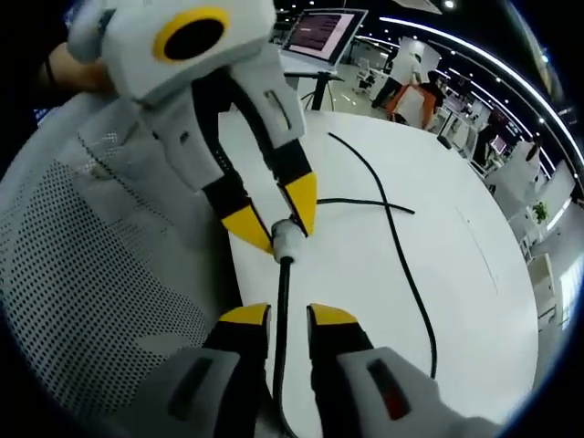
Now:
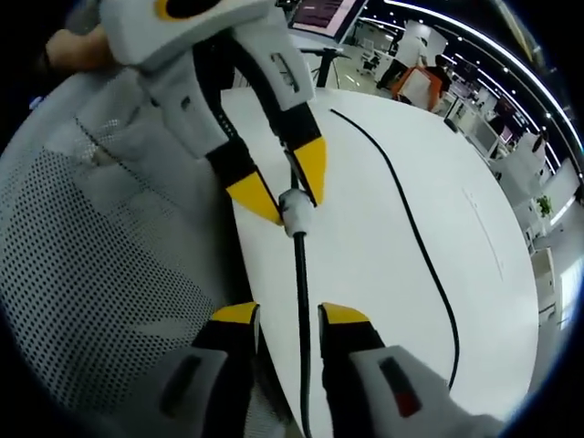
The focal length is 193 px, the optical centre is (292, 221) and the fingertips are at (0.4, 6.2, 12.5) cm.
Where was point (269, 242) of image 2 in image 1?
[259, 266]
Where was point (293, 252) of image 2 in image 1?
[278, 277]
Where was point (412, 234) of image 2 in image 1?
[397, 256]
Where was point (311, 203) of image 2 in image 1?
[302, 233]
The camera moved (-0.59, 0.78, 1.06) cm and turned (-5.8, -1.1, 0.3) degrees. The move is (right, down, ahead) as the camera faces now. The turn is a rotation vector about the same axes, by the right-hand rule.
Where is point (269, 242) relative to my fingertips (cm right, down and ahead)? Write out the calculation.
Match in image 1: (259, 266)
Lens distortion: small
Corrected for the turn = (259, 266) rotated by (5.8, 1.1, -0.3) degrees = (264, 246)
Parallax in x = 264 − 269 = -5 px, too small to triangulate
Depth by eye ≈ 22.6 cm
Right of the camera = (x − centre x) × depth / focal length = (269 − 292) × 22.6 / 193 = -2.7 cm
Down from the camera = (y − centre y) × depth / focal length = (242 − 221) × 22.6 / 193 = 2.5 cm
From the fingertips = (right, down, depth) − fingertips = (-2.7, 2.5, 22.6) − (0.4, 6.2, 12.5) = (-3.1, -3.7, 10.1) cm
Would the fingertips close on that exact spot? no
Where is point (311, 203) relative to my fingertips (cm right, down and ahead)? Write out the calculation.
Match in image 1: (302, 233)
Lens distortion: too large to triangulate
Depth by eye ≈ 13.1 cm
Right of the camera = (x − centre x) × depth / focal length = (311 − 292) × 13.1 / 193 = 1.3 cm
Down from the camera = (y − centre y) × depth / focal length = (203 − 221) × 13.1 / 193 = -1.2 cm
From the fingertips = (right, down, depth) − fingertips = (1.3, -1.2, 13.1) − (0.4, 6.2, 12.5) = (0.9, -7.4, 0.6) cm
Would the fingertips close on that exact spot? no
